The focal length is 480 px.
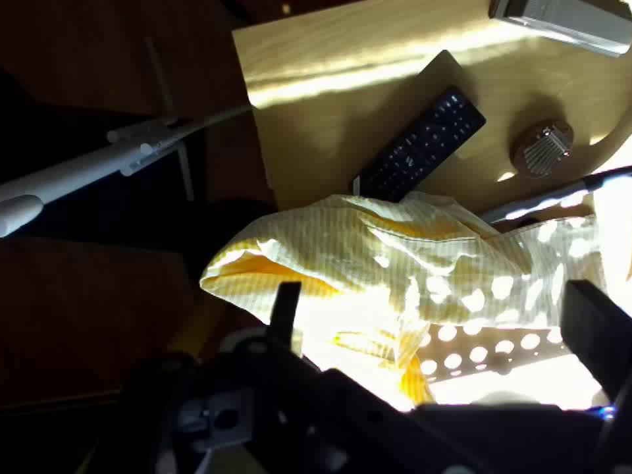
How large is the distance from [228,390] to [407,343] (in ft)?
1.694

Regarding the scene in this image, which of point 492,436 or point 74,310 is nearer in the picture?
point 492,436

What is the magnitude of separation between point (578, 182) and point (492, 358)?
25.8 cm

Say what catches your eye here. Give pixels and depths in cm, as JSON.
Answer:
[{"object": "stand", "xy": [68, 177], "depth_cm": 65.8}, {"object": "yellow striped cloth towel", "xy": [374, 257], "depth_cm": 54.7}]

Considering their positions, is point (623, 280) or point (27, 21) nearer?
point (623, 280)

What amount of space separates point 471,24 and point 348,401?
19.88 inches

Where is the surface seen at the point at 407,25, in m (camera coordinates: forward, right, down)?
(0.507, 0.097, -0.224)

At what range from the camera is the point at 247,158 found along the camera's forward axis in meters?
1.391

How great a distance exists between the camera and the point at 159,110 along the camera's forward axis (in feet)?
4.359

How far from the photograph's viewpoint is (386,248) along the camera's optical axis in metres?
0.552

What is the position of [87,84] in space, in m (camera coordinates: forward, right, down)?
(1.324, -0.605, -0.405)

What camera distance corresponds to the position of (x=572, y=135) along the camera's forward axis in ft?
1.633

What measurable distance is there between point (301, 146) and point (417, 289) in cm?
21.5

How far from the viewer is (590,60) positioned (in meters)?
0.493

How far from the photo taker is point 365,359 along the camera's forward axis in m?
0.591

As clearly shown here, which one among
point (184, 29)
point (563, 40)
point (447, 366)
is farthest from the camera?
point (184, 29)

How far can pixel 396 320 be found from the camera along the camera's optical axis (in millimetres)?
583

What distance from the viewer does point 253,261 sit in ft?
1.750
